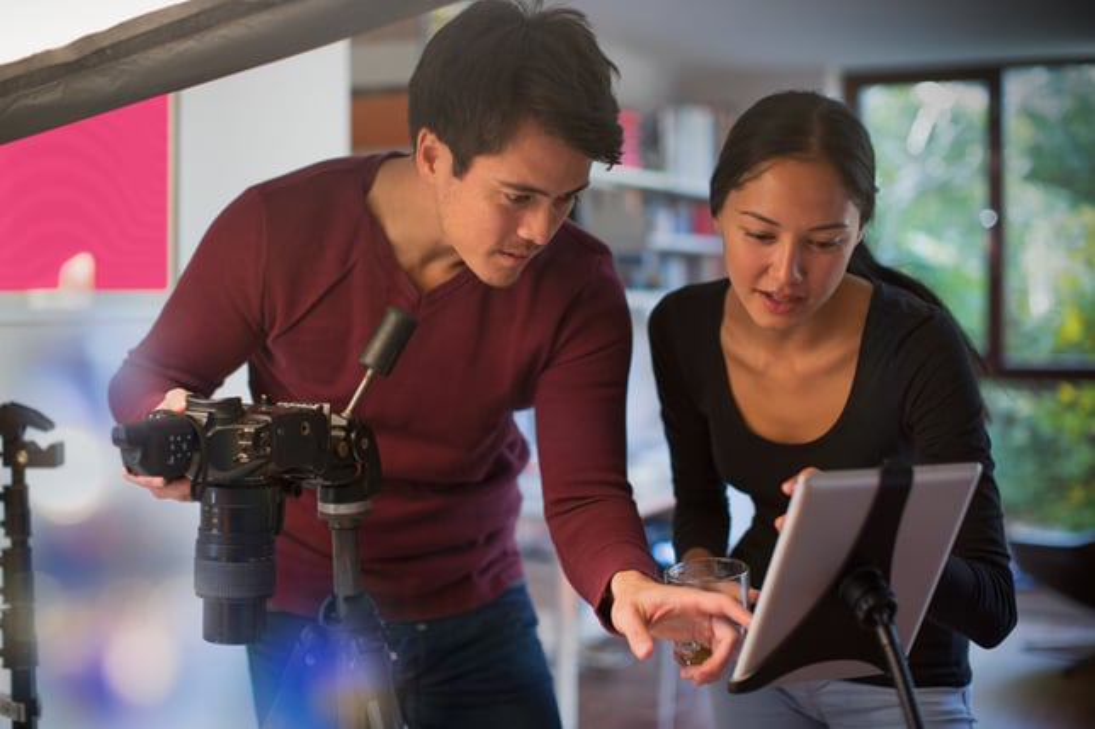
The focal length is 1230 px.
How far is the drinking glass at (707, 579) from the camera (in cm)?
118.3
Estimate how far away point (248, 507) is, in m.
1.030
